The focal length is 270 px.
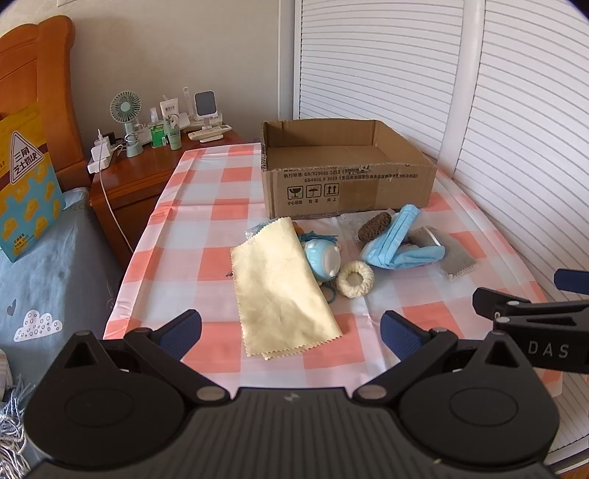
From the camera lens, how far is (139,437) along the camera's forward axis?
40 mm

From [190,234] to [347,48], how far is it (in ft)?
2.519

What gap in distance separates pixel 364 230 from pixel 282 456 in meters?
0.306

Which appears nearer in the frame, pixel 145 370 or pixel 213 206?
pixel 145 370

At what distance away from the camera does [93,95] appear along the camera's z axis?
678mm

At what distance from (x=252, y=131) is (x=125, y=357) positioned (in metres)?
1.187

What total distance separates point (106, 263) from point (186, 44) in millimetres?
804

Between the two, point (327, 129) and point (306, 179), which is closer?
point (306, 179)

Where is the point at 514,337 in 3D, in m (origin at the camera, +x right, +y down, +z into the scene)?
(0.094, 0.037, 0.081)

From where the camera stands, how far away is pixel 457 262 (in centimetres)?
30.0

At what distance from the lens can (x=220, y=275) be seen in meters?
0.311

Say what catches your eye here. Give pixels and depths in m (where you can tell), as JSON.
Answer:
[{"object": "cream woven ring", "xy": [355, 279]}, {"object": "folded yellow cloth", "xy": [280, 291], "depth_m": 0.283}, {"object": "wooden nightstand", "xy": [147, 173], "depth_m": 0.636}, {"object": "small fan", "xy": [127, 111], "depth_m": 0.656}, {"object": "small blue toy", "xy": [324, 260], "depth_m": 0.272}]

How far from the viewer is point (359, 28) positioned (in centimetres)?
61.0

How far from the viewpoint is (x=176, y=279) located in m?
0.303

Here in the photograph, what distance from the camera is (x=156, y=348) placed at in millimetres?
78

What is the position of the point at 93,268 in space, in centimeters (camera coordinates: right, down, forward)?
(-46.9, 4.8, 52.8)

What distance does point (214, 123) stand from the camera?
0.846 metres

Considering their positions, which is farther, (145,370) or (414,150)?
(414,150)
